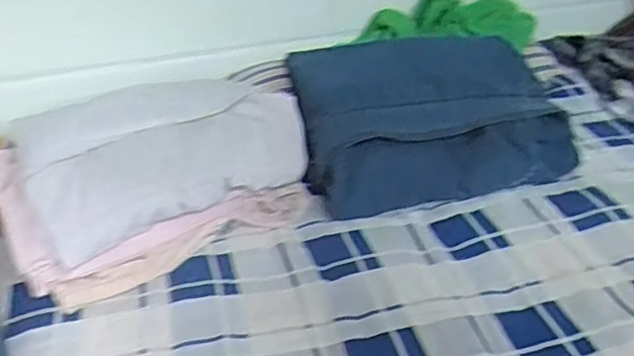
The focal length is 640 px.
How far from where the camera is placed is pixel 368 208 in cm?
75.2

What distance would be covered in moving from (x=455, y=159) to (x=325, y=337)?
0.985 feet

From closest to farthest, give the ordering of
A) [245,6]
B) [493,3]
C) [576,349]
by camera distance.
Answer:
1. [576,349]
2. [493,3]
3. [245,6]

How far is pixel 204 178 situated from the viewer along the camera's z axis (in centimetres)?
68.2

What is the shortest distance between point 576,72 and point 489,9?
0.193 m

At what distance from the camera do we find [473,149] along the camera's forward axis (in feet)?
2.564

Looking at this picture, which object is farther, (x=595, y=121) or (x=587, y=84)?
(x=587, y=84)

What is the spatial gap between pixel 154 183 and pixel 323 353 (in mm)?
247

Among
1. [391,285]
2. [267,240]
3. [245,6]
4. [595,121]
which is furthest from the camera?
[245,6]

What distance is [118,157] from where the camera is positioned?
66.5 centimetres

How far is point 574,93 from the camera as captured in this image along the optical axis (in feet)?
3.440

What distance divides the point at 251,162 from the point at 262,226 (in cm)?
7.5

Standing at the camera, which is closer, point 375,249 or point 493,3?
point 375,249

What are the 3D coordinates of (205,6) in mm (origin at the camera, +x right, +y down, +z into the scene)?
(-232, -355, 1329)

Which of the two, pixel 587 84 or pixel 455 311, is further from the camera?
pixel 587 84

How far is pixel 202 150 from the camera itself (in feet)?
2.300

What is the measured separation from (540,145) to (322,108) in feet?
0.886

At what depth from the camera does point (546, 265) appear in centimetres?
66.7

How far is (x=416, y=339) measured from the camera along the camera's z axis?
581 millimetres

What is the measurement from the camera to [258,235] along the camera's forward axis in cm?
71.5

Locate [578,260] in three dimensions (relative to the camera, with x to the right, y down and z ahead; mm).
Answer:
(276, 86, 675)

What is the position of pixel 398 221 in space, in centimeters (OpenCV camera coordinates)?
(9.5, 5.0, 74.5)

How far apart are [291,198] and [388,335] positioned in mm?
230
